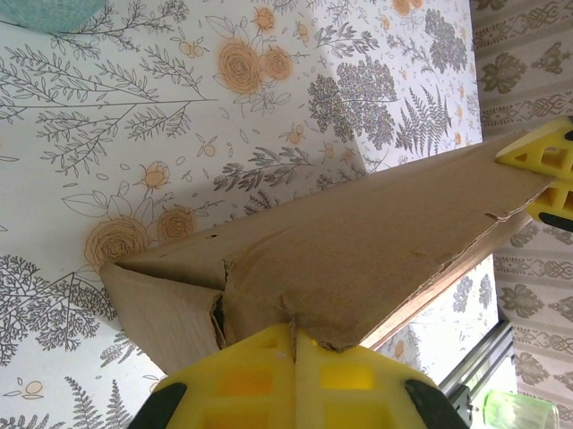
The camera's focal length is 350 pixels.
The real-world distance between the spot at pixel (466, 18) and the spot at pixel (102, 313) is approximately 0.657 metres.
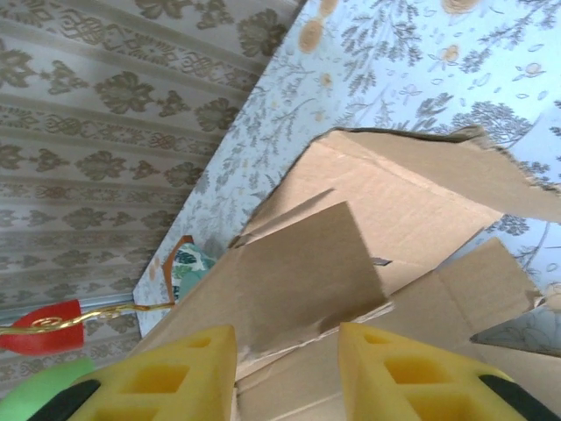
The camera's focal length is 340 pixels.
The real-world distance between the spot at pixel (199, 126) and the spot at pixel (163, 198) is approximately 0.184 metres.
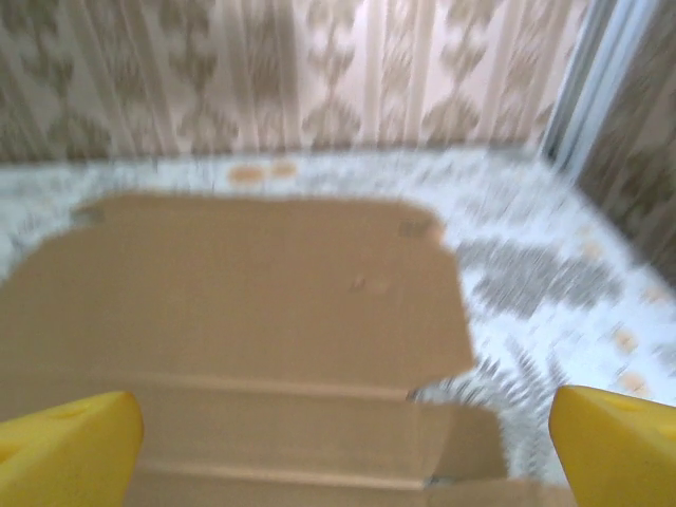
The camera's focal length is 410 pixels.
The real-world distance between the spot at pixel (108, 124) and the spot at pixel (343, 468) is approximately 0.431 metres.
